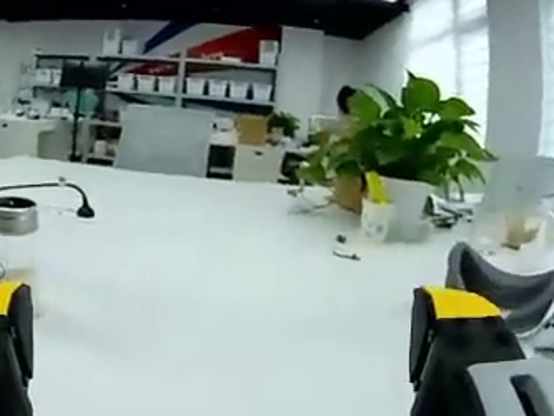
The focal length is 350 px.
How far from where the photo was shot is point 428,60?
3.338 meters

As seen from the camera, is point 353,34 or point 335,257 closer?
point 335,257

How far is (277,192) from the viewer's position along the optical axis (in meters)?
1.161

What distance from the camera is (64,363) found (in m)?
0.249

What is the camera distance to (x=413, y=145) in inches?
27.94

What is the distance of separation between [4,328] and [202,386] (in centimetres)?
24.5

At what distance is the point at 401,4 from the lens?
3.701m

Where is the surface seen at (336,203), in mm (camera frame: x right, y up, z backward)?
(181, 9, -1057)

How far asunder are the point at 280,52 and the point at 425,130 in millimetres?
4873

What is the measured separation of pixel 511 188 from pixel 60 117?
448.7 centimetres

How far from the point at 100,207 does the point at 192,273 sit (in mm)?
361

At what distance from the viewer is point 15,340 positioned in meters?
0.066

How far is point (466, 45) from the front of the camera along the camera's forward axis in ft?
8.606

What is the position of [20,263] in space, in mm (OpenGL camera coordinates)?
(-239, -68, -272)

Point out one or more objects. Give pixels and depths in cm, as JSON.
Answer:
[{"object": "potted plant", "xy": [403, 152], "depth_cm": 71.4}, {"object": "white table", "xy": [230, 282], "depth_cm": 48.6}]

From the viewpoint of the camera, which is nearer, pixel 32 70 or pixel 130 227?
pixel 130 227

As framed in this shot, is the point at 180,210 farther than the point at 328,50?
No

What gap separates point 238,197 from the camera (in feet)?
3.368
